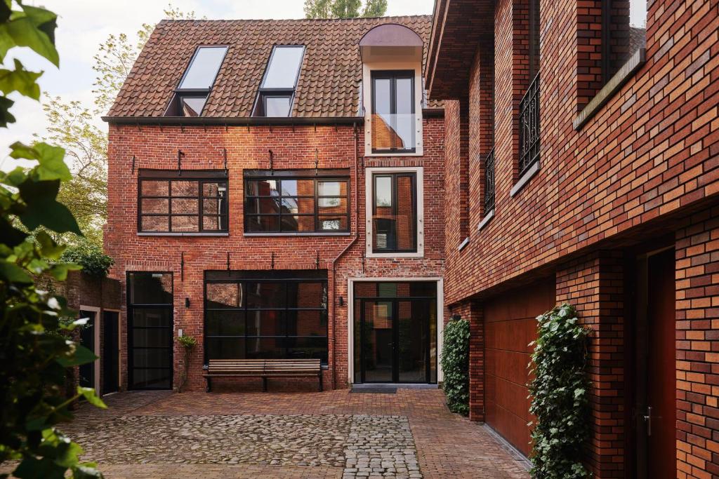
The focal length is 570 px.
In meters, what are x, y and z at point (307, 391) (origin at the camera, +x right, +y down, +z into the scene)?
(-1.34, 3.89, 14.62)

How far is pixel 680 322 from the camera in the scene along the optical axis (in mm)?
3346

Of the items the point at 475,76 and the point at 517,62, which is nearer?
the point at 517,62

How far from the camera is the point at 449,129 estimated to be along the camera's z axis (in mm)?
13188

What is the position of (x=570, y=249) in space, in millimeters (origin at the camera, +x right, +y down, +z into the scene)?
(1702, 79, 4617)

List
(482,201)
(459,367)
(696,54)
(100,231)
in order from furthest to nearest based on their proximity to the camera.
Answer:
1. (100,231)
2. (459,367)
3. (482,201)
4. (696,54)

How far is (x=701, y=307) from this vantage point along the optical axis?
10.2 ft

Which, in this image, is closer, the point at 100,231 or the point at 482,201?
the point at 482,201

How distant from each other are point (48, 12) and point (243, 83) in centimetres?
1599

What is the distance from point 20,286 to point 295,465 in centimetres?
690

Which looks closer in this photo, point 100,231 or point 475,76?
point 475,76

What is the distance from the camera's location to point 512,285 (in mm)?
7609

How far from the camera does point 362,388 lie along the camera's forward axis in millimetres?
14586

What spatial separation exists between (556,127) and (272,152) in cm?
1098

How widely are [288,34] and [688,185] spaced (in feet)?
54.8

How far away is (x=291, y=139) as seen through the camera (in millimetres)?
15266

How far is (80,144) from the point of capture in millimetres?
21266

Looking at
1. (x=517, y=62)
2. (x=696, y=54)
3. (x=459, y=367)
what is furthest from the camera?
(x=459, y=367)

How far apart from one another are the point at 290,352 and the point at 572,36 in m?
11.9

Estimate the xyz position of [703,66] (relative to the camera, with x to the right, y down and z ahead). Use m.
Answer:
(1.69, -0.85, 2.82)

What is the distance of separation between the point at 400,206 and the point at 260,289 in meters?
4.35

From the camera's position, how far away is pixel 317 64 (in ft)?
55.6

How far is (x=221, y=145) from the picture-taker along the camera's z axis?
15227 mm
